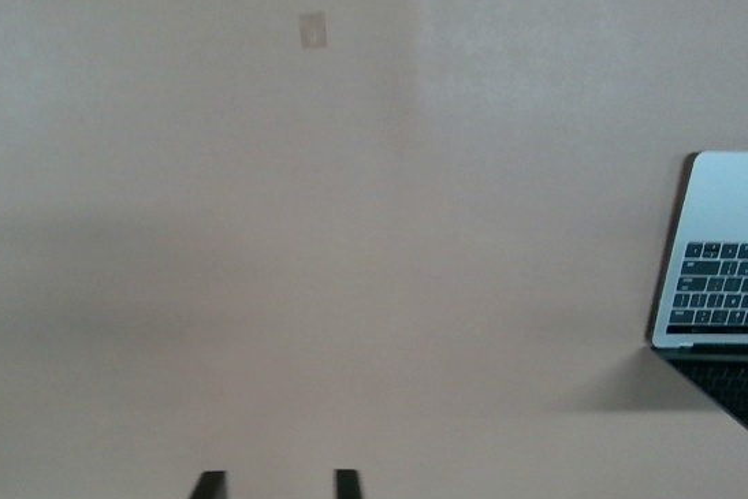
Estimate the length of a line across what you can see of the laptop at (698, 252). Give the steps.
Real size: about 23.3 cm
Opposite edges: (698, 153), (698, 386)
Apparent size = 386 - 153 = 233 px
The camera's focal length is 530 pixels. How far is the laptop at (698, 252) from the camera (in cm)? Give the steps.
Distance from the camera = focal length * real size / apparent size = 530 * 23.3 / 233 = 53.0 cm
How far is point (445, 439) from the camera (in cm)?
62.3
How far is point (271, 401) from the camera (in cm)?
60.3
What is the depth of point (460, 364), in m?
0.593
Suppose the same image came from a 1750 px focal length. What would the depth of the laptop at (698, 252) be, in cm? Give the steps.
Distance from the camera = focal length * real size / apparent size = 1750 * 23.3 / 233 = 175.0 cm
